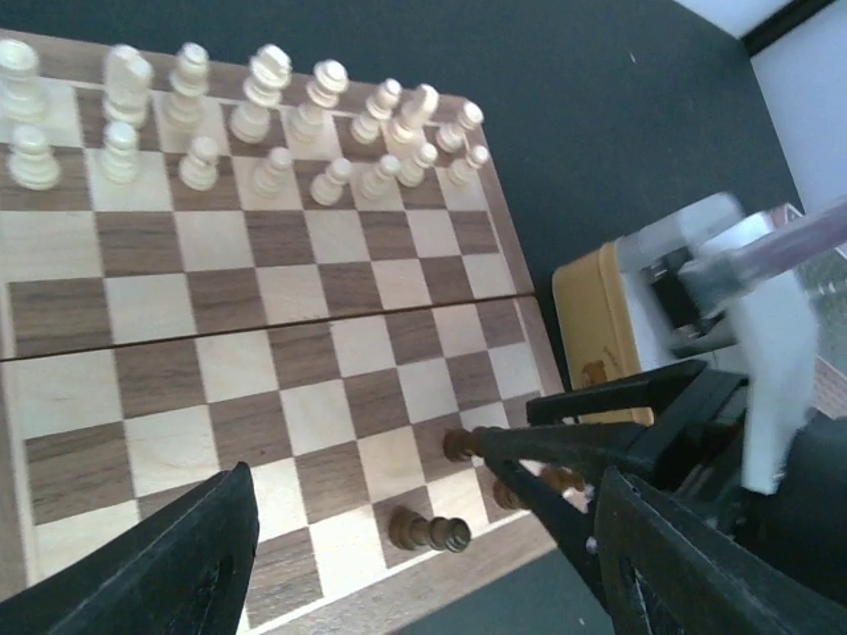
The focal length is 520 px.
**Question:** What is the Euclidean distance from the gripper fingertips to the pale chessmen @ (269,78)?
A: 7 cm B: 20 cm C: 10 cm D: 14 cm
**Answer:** B

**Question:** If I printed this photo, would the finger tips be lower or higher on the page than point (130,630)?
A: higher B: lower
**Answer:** A

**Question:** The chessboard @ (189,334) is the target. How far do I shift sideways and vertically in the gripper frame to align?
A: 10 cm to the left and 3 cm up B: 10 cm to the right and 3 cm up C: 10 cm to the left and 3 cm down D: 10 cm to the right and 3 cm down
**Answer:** C

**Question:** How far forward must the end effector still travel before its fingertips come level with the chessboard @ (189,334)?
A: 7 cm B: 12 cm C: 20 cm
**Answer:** B

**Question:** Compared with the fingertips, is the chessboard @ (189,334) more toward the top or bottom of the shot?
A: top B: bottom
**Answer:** A

